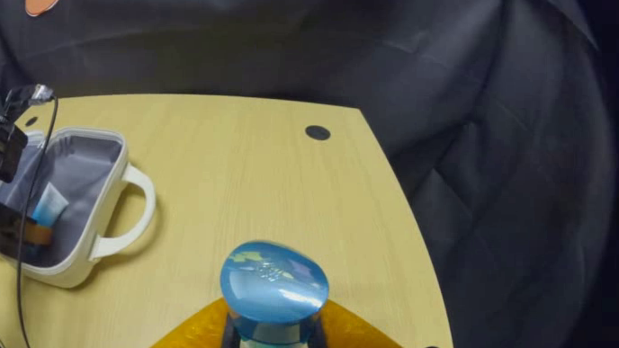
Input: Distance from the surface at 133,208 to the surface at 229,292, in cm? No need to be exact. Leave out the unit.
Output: 36
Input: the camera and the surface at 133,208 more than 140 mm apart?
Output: Yes
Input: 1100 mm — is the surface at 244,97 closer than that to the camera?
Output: Yes
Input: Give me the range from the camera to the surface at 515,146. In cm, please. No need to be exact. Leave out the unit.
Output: 71
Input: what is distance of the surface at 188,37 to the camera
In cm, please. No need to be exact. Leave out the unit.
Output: 53
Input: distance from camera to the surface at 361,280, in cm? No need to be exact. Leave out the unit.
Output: 35
